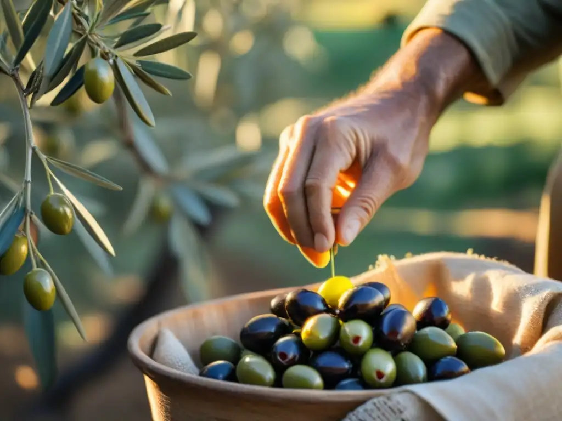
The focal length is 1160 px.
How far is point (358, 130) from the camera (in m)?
0.650
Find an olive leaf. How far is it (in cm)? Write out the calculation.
Position in the image: (41, 342)
Opposite edges: (26, 301), (50, 386)
Size in pixels = √((50 − 26)² + (386 − 301)²) = 88 px
Actual size ≈ 4.8 cm
Distance from the camera = focal length × actual size ÷ size in pixels = 1160 × 4.8 ÷ 88 = 63.3 cm
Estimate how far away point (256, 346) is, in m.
0.589
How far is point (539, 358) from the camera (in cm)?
52.3
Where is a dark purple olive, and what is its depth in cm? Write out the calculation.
Position in the image: (263, 333)
Opposite edges: (241, 343), (288, 320)
Size in pixels = √((288 − 241)² + (343 − 320)²) = 52 px
Actual size ≈ 2.7 cm
Distance from the camera = focal length × actual size ÷ size in pixels = 1160 × 2.7 ÷ 52 = 60.2 cm
